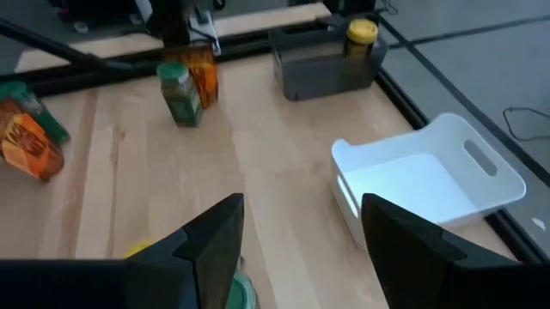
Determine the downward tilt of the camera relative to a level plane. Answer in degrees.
53 deg
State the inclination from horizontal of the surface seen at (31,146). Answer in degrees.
76 deg
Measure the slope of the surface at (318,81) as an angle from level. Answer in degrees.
88 deg
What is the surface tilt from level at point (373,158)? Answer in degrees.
84 deg
